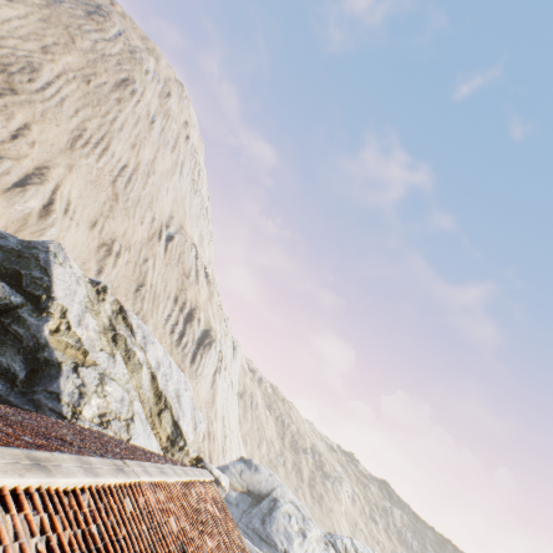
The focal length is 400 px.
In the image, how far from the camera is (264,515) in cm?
2132

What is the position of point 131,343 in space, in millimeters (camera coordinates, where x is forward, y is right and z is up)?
(18936, -6736, -3180)

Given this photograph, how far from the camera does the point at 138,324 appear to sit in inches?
799

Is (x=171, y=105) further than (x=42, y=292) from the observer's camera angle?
Yes

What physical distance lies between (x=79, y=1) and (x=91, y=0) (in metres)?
5.34

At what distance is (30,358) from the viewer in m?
14.6

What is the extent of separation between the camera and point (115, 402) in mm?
15733

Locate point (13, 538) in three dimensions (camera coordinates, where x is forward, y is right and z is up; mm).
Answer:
(3071, -2015, -2020)

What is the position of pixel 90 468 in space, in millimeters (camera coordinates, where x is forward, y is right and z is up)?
(4937, -2291, -2391)

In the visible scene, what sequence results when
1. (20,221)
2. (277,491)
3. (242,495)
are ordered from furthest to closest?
(20,221) → (277,491) → (242,495)

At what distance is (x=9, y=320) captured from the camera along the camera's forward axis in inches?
594

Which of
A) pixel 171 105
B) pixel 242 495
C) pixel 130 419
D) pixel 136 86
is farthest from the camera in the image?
pixel 171 105

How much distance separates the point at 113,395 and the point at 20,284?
5617 mm

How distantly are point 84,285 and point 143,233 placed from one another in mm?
33075

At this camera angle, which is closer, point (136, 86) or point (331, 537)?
point (331, 537)

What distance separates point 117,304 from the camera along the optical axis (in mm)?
19859

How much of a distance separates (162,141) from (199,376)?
3852 cm

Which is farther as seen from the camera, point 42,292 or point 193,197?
point 193,197

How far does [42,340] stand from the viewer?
15.0 metres

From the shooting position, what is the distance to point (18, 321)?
15107mm

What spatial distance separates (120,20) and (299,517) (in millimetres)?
76543

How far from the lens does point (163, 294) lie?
4748cm

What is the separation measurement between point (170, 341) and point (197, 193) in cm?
3968
